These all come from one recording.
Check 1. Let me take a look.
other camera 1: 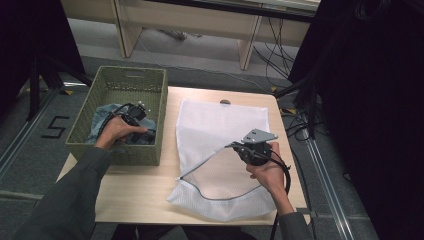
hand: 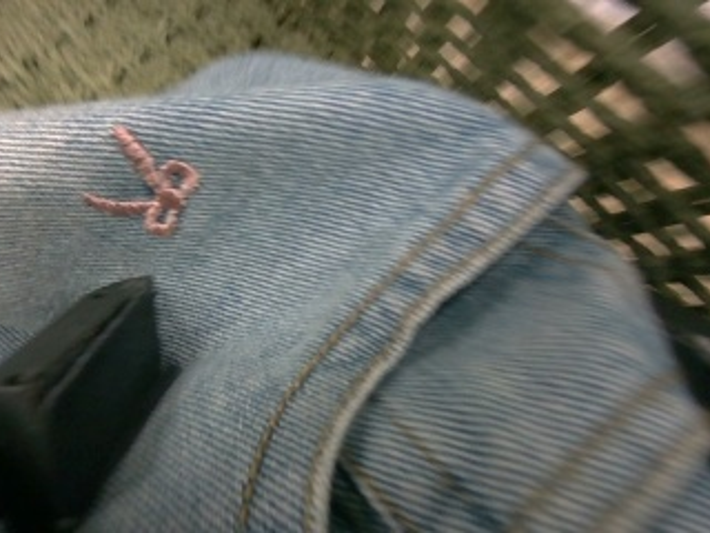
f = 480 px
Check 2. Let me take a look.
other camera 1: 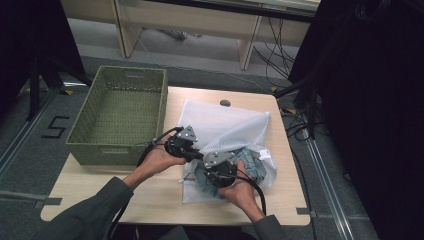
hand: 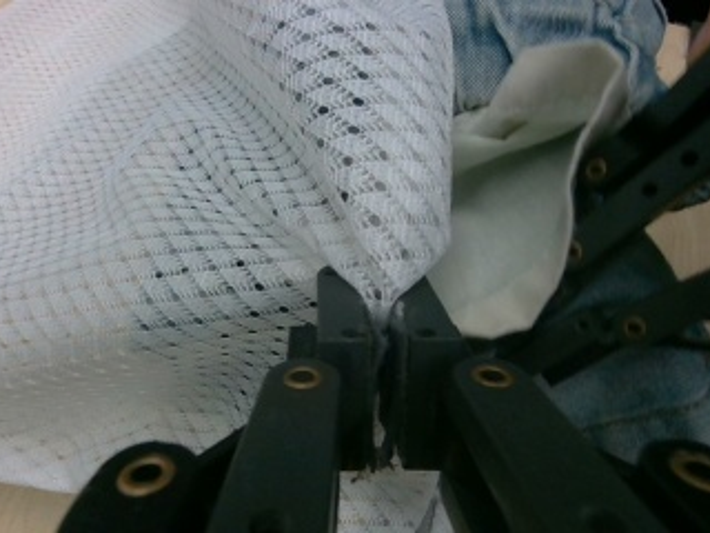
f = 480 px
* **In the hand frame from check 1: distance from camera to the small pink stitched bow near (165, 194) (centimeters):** 9
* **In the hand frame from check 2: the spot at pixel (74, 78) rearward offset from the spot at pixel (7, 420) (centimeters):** 11
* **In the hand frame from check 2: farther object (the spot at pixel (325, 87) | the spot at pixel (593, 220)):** spot at pixel (593, 220)
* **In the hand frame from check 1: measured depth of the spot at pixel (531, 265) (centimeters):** 8
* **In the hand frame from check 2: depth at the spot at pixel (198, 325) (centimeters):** 11
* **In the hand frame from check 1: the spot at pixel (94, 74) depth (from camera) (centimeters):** 14
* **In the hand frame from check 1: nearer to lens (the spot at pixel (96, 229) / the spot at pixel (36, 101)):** spot at pixel (96, 229)
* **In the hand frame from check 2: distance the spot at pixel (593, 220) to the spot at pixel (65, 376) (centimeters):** 15
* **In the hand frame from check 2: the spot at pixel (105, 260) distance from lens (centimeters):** 12
